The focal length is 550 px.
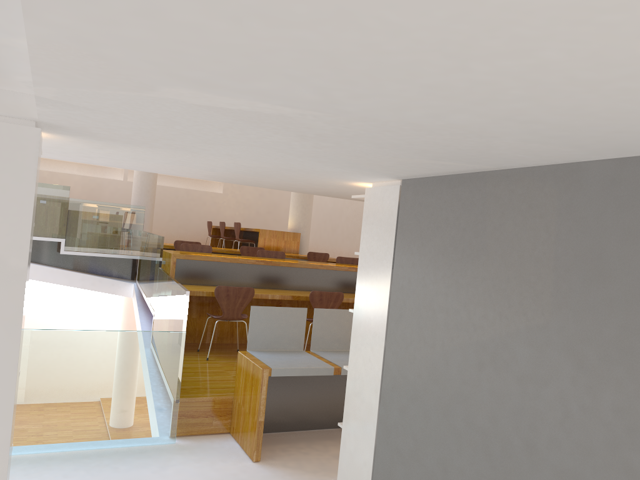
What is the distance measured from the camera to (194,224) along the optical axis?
1261 centimetres

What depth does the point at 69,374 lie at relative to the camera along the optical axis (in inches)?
137

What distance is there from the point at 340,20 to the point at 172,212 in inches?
472

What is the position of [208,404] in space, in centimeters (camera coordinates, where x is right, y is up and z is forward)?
(-80, -118, 398)

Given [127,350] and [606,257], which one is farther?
[127,350]

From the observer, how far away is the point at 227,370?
4.79 m

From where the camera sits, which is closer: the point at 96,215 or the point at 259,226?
the point at 96,215

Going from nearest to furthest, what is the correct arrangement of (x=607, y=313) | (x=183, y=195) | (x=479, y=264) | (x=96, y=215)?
(x=607, y=313) < (x=479, y=264) < (x=96, y=215) < (x=183, y=195)

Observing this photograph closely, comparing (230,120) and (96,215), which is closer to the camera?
(230,120)

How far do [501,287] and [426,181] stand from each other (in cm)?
70

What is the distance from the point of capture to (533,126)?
4.73 ft

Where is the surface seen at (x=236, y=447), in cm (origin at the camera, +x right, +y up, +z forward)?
(-57, -143, 381)

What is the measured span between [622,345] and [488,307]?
1.89 ft

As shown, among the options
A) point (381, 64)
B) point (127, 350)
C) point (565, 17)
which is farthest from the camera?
point (127, 350)

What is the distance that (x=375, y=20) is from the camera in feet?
2.83

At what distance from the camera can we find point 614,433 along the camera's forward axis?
5.48 ft

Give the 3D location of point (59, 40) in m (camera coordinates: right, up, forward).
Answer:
(-0.53, 0.40, 1.12)

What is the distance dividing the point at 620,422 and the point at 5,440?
7.04 feet

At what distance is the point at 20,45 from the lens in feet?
4.78

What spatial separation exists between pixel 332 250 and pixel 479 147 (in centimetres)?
1073

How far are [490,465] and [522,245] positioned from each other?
843 mm

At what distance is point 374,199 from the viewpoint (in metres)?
3.05

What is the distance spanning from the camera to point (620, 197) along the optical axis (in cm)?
172
